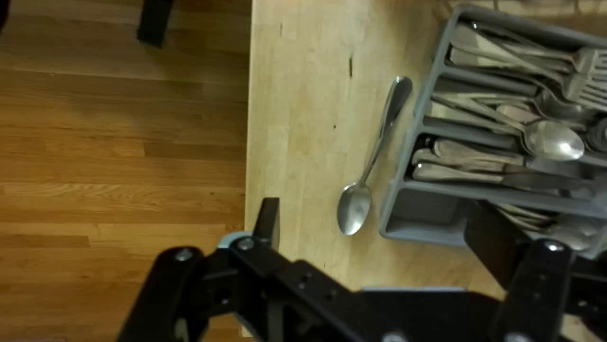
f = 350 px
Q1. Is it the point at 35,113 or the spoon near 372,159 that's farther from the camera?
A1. the point at 35,113

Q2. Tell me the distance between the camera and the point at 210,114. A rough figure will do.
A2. 1242 mm

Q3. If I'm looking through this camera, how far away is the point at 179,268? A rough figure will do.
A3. 101 mm

